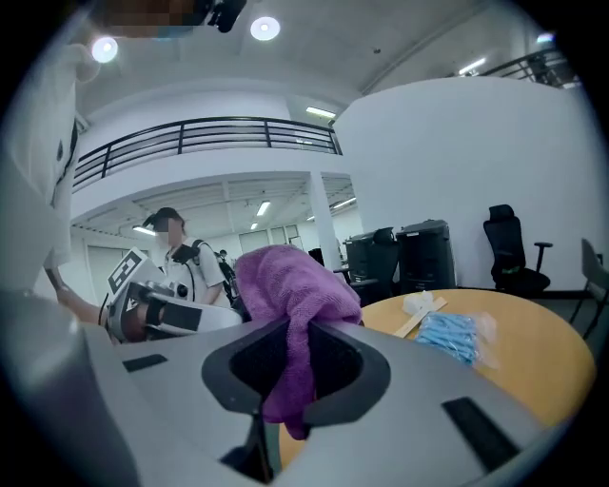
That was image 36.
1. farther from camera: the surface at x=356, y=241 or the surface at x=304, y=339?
The surface at x=356, y=241, I'd say.
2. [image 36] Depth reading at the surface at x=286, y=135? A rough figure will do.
It's roughly 2.3 meters from the lens.
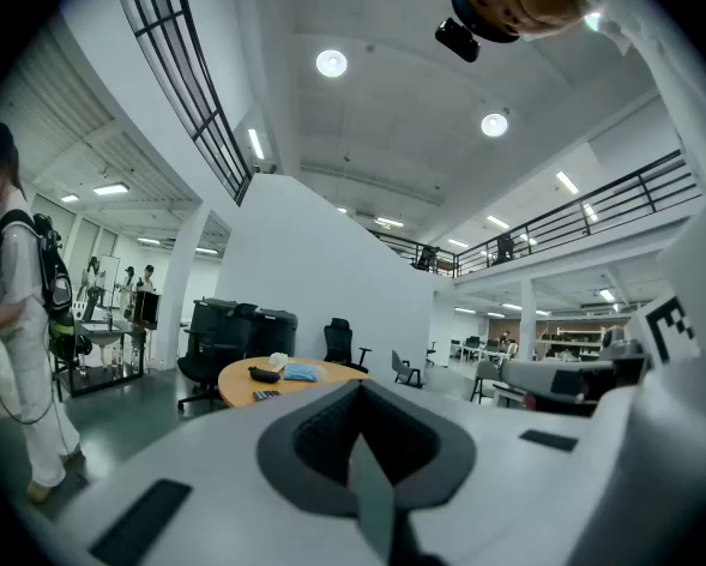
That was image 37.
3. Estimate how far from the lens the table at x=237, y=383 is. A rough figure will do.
Its depth is about 0.7 meters.
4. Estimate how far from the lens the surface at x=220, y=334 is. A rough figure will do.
1.8 meters, roughly.
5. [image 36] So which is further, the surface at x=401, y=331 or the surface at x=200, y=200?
The surface at x=200, y=200 is further.
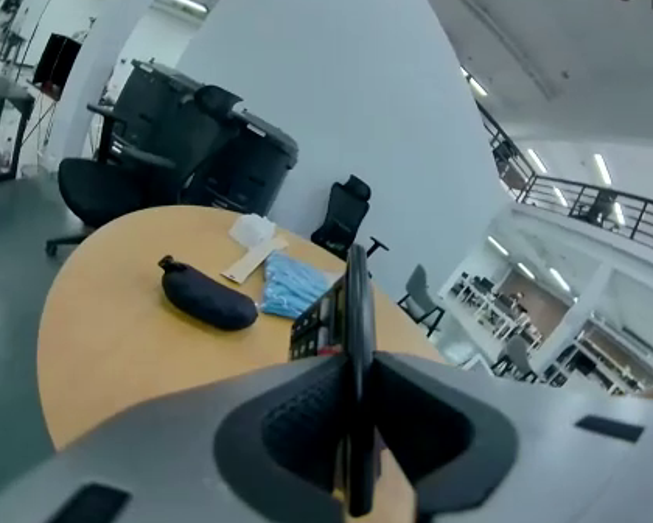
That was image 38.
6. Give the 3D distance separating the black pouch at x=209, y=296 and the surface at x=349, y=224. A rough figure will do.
Roughly 2.0 meters.
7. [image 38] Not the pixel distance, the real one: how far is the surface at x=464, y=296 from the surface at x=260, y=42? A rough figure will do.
The distance is about 7.4 meters.
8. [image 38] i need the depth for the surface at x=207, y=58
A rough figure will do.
Approximately 1.6 meters.
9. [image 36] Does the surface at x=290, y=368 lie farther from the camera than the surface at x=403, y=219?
no
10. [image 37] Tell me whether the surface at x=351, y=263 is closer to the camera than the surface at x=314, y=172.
yes
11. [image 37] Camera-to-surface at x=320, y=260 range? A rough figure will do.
3.0 meters from the camera.
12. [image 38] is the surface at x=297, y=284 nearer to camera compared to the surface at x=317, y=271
yes
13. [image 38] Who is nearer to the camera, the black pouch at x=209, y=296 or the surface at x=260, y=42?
That's the black pouch at x=209, y=296.
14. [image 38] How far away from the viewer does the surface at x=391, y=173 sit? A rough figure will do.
It's 2.2 meters away.
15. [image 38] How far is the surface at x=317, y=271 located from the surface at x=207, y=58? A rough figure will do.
It comes to 2.4 meters.
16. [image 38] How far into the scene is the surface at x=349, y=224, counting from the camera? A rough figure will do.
It's roughly 2.2 meters from the lens.
